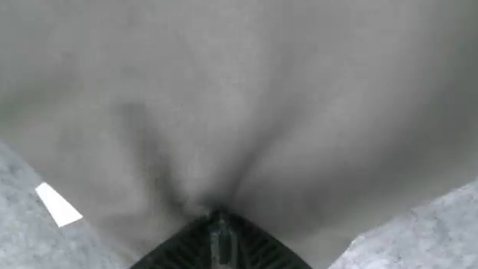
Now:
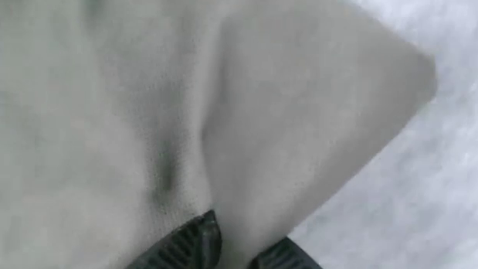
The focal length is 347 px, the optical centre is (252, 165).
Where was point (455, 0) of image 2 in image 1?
out of view
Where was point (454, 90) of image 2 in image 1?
out of view
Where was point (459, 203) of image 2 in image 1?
out of view
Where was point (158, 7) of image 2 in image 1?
out of view
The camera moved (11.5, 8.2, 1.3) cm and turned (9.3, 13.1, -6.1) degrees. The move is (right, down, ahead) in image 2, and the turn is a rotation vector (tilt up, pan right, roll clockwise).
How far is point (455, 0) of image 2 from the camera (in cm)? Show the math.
Same point in image 1: out of view, so can't triangulate
Estimated depth ≈ 14.4 cm
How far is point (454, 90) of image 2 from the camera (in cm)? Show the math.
Same point in image 1: out of view, so can't triangulate
Estimated depth ≈ 15.7 cm
